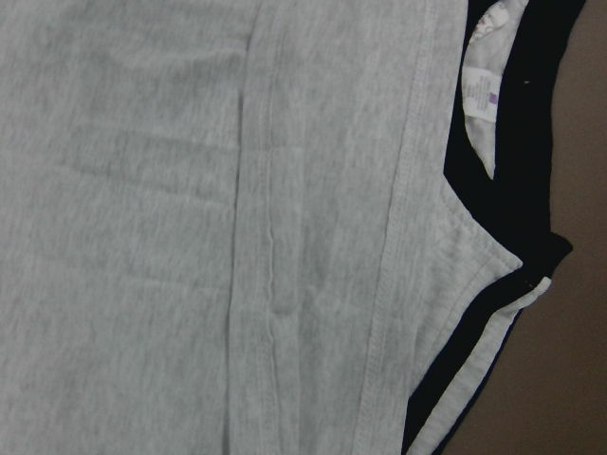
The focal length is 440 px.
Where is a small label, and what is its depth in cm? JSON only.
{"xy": [481, 84], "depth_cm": 22.2}
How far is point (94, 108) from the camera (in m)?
0.199
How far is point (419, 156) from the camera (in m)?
0.212
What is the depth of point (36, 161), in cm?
19.3
